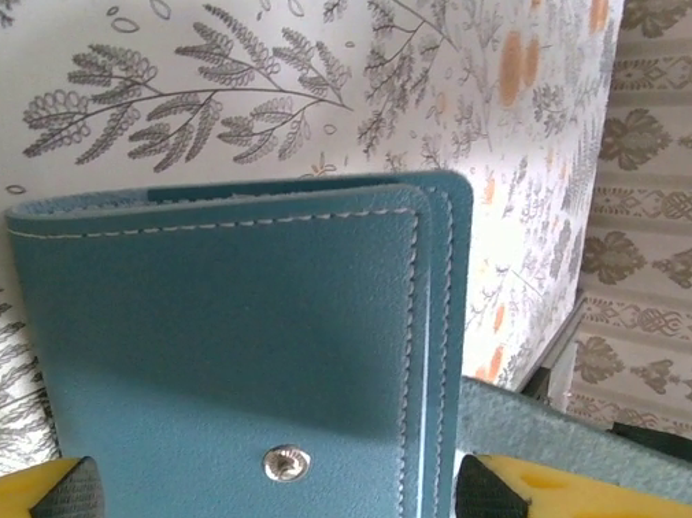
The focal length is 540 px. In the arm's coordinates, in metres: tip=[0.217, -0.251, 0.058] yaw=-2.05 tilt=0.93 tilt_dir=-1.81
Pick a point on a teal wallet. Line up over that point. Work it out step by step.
Teal wallet: pixel (237, 354)
Going straight down, the gripper lands at: (228, 458)
Error right in the image ≈ 0.000 m
Error up in the image ≈ 0.021 m
Image right, in the arm's axes = (cos(yaw), sin(yaw)) = (cos(-2.05), sin(-2.05)) = (-0.461, -0.887)
Image up, in the arm's axes = (-sin(yaw), cos(yaw)) = (0.887, -0.461)
Move = error right × image right + error up × image up = 0.000 × (-0.461, -0.887) + 0.021 × (0.887, -0.461) = (0.019, -0.010) m
Target = tip + move = (0.217, -0.251) + (0.019, -0.010) = (0.236, -0.261) m
Length of the move = √(0.019² + (-0.010)²) = 0.021 m
Lined up already (within 0.02 m)? 0.021 ≥ 0.02, so no
